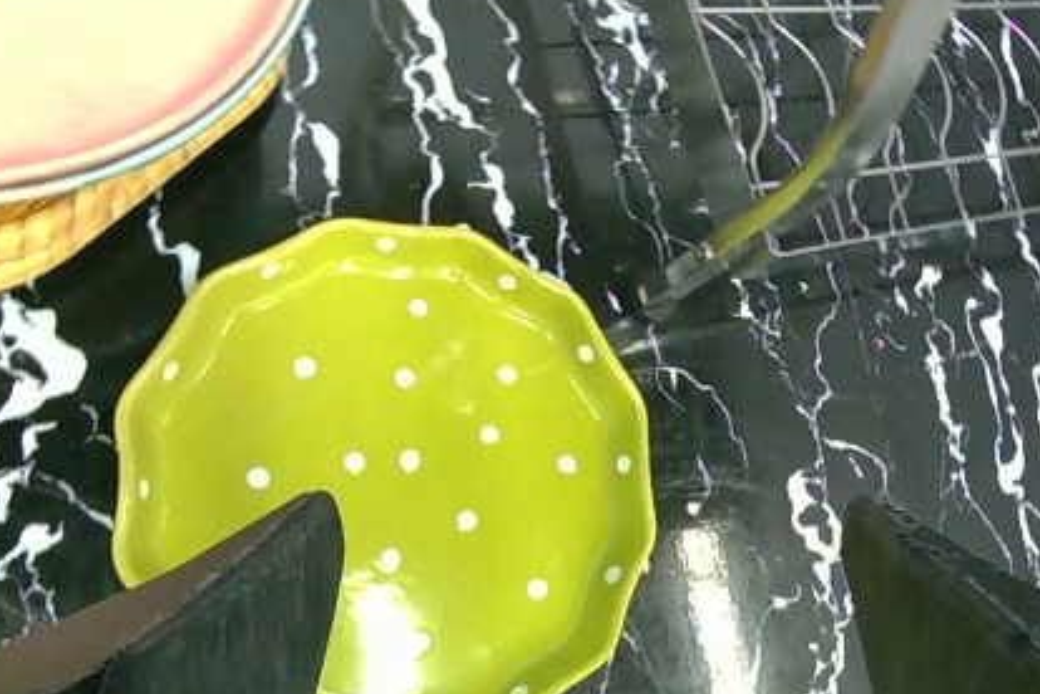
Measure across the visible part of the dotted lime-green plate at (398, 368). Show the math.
Actual size: about 19.7 cm
Opposite edges: (191, 299), (604, 663)
Size in pixels = sqrt((604 - 191)^2 + (663 - 299)^2) = 551 px
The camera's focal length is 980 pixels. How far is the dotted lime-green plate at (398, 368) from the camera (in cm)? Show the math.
Distance from the camera = focal length * actual size / size in pixels = 980 * 19.7 / 551 = 35.0 cm
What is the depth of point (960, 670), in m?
0.10
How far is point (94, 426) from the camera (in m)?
0.33
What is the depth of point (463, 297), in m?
0.39
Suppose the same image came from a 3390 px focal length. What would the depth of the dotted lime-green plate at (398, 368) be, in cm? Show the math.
Distance from the camera = focal length * actual size / size in pixels = 3390 * 19.7 / 551 = 121.2 cm
